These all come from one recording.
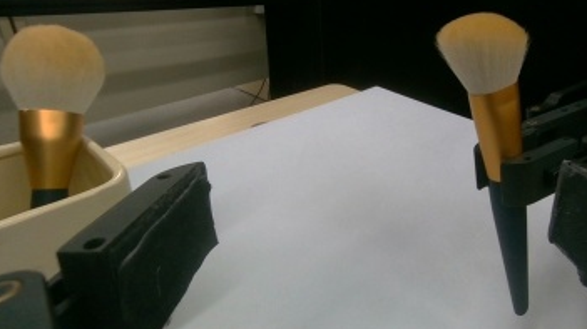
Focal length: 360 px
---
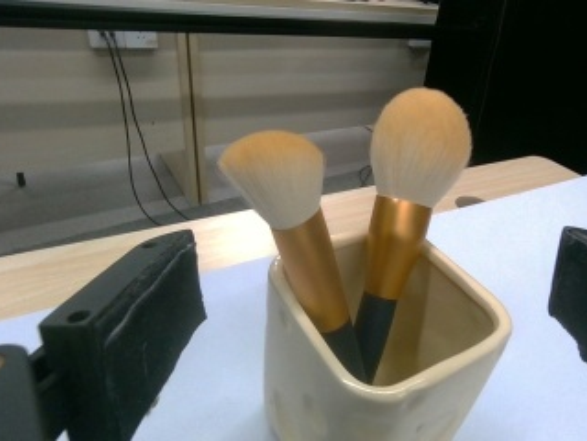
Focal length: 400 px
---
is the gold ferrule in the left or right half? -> right
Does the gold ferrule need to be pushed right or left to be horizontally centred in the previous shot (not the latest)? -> right
